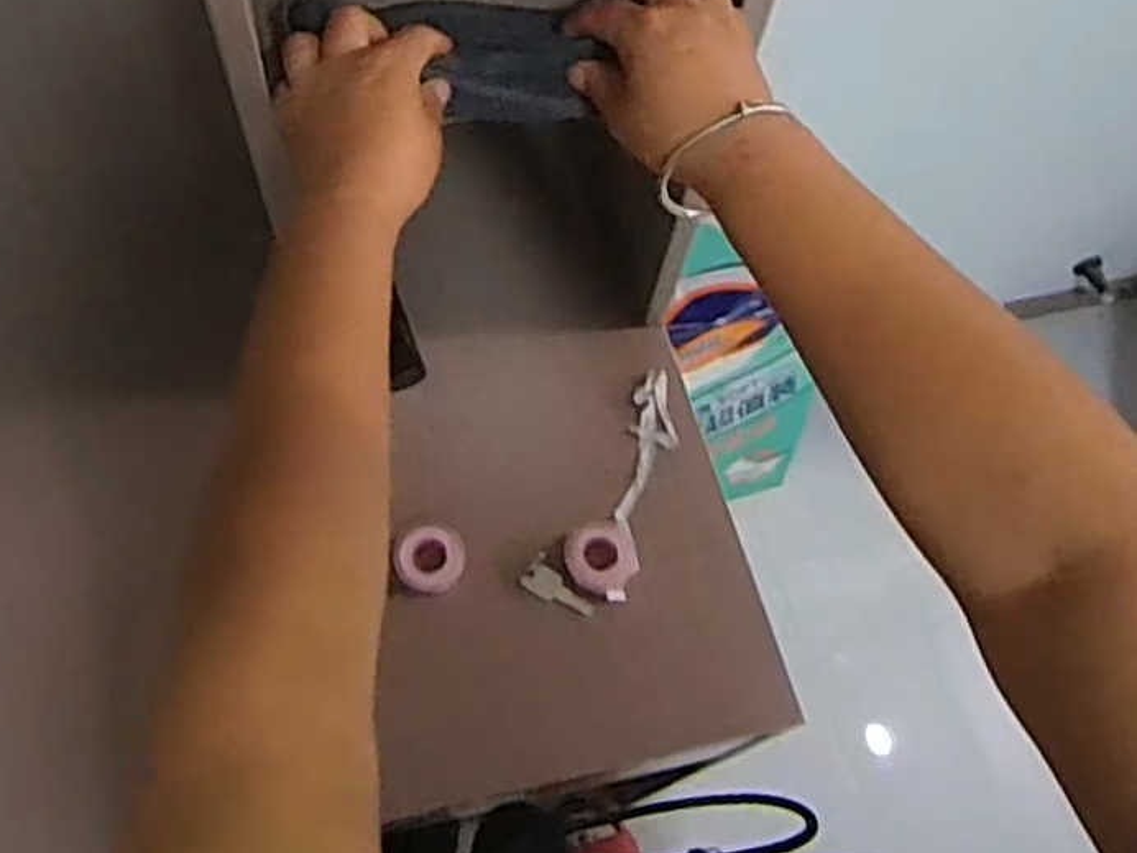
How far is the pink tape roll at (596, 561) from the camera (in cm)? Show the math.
Opposite edges: (608, 519), (608, 601)
Physical span: about 5.9 cm
Apparent span = 601 - 519 = 82 px
Focal length: about 1020 px
Depth = focal length * physical span / apparent span = 1020 * 5.9 / 82 = 73.4 cm
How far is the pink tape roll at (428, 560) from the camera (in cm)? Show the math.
Opposite edges: (391, 560), (465, 560)
Physical span: about 5.3 cm
Apparent span = 465 - 391 = 74 px
Depth = focal length * physical span / apparent span = 1020 * 5.3 / 74 = 73.1 cm
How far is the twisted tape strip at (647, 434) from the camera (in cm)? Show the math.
Opposite edges: (654, 368), (629, 524)
Physical span: about 12.1 cm
Apparent span = sqrt((654 - 629)^2 + (524 - 368)^2) = 158 px
Depth = focal length * physical span / apparent span = 1020 * 12.1 / 158 = 78.1 cm
